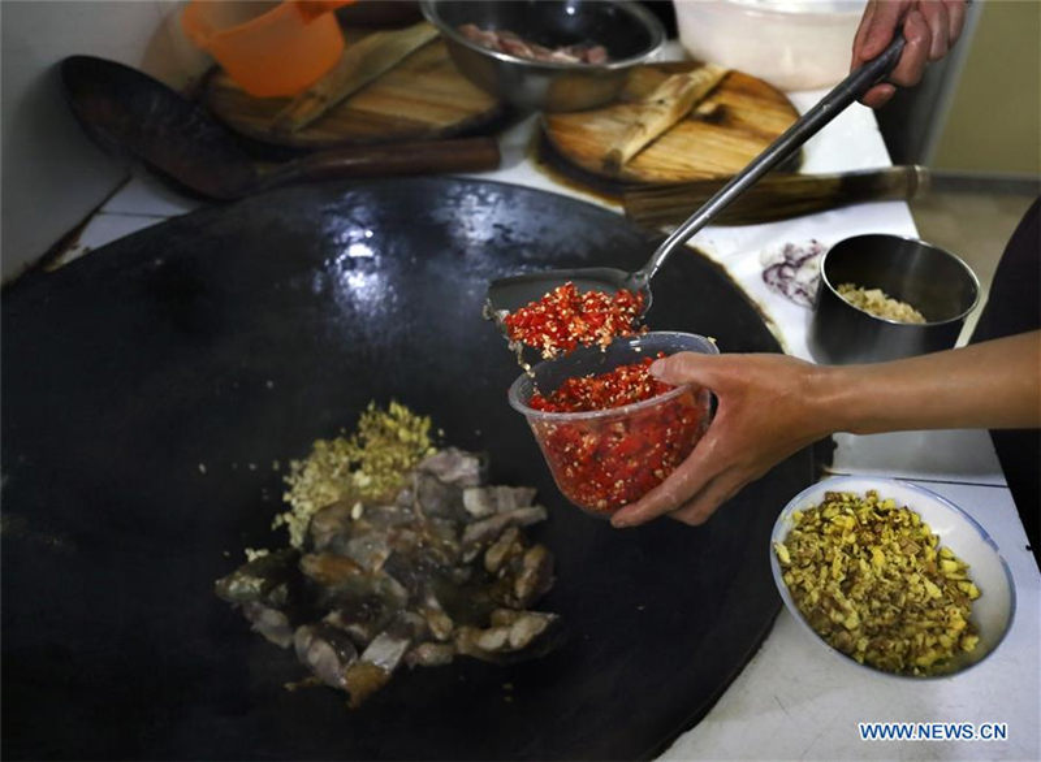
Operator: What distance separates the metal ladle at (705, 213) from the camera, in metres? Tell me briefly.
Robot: About 0.881 metres from the camera.
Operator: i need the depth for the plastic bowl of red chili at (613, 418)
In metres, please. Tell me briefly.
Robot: 0.749 metres, roughly.
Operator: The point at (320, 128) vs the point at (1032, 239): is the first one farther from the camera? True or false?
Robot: true
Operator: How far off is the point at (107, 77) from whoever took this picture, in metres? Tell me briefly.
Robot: 1.154 metres from the camera.
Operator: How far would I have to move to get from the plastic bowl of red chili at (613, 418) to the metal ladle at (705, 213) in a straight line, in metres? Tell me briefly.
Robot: approx 0.215 metres
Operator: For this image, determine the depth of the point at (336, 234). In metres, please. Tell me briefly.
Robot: 1.140 metres, roughly.
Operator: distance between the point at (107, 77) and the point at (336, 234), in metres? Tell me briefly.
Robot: Approximately 0.278 metres.
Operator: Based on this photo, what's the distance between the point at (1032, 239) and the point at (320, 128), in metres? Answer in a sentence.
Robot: I get 0.744 metres.
